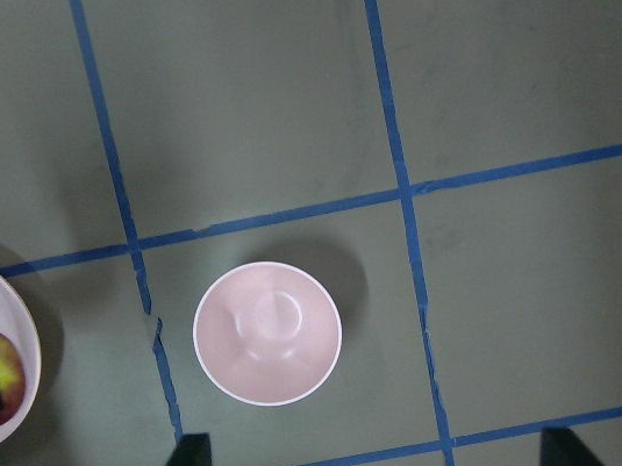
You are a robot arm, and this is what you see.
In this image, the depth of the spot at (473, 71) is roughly 0.452m.
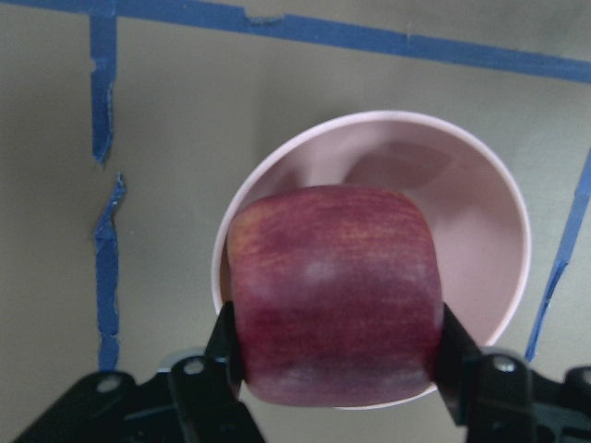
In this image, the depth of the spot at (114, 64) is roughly 0.172m.
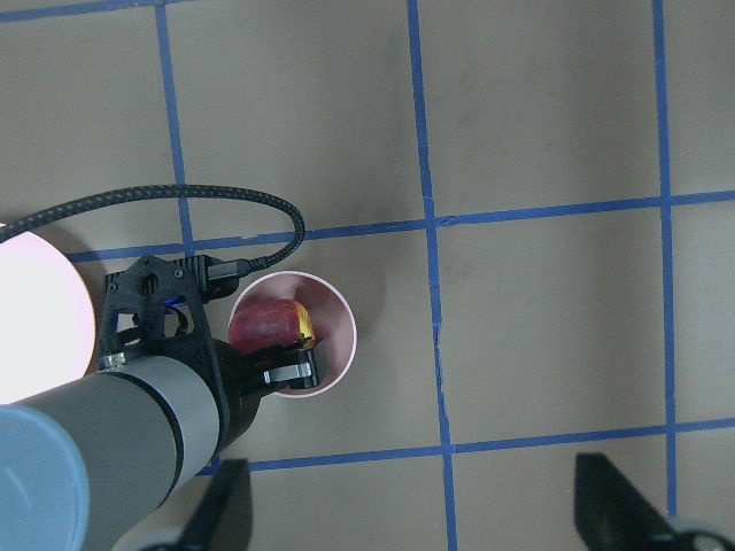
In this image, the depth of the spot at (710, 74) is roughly 0.513m.
